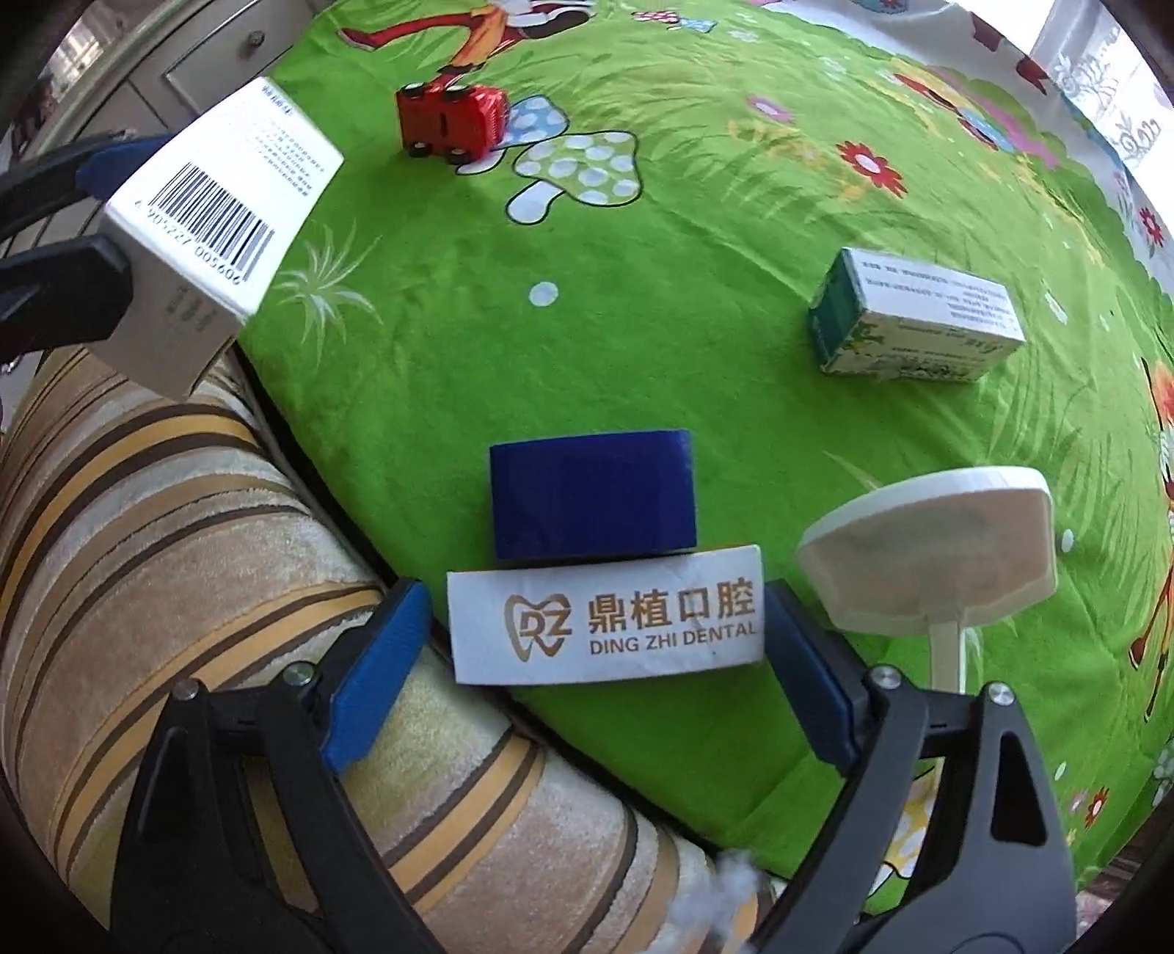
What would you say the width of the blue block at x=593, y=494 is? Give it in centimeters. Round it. Around 3 centimeters across.
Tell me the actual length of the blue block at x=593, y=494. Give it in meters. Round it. Around 0.05 meters long.
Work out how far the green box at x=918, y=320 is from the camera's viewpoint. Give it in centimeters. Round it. The depth is 10 centimeters.
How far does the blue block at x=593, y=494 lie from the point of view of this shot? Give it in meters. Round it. The camera is 0.10 meters from the blue block at x=593, y=494.
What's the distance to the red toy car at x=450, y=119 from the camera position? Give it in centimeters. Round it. 14 centimeters.
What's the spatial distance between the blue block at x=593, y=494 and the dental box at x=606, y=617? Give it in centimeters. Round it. approx 3 centimeters
